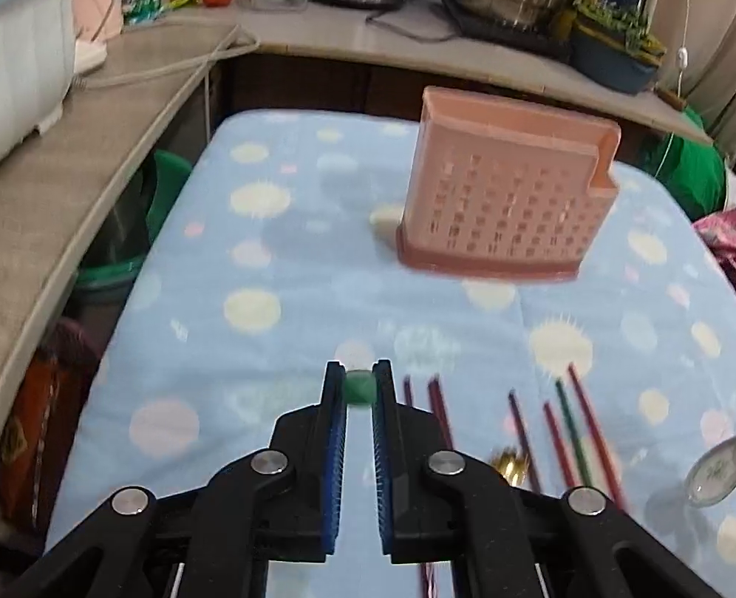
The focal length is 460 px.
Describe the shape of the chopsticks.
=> Long, thin and straight
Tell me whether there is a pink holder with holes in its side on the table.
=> Yes, a pink holder with holes stands on the table.
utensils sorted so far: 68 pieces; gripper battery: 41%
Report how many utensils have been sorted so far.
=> 68 pieces
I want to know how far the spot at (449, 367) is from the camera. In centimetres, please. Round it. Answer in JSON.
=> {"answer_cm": 34}
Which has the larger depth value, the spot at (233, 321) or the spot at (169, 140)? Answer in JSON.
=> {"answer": "spot at (169, 140)"}
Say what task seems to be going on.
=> Tidying up chopsticks and other utensils
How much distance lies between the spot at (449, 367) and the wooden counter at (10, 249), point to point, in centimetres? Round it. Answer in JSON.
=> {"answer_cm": 35}
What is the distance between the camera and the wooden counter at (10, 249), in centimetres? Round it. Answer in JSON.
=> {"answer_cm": 26}
